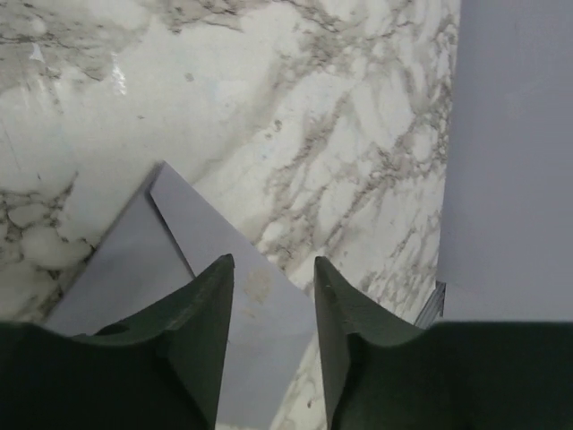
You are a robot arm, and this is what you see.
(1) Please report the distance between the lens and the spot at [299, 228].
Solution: ~28.0 cm
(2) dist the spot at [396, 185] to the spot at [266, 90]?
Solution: ~26.8 cm
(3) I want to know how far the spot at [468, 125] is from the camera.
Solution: ~60.2 cm
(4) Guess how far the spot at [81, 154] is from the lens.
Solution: ~14.1 cm
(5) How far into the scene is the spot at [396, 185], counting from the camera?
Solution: ~44.1 cm
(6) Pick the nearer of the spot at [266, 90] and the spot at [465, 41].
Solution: The spot at [266, 90]
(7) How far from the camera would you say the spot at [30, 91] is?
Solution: ~12.4 cm
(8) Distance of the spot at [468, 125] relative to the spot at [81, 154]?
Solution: ~62.2 cm
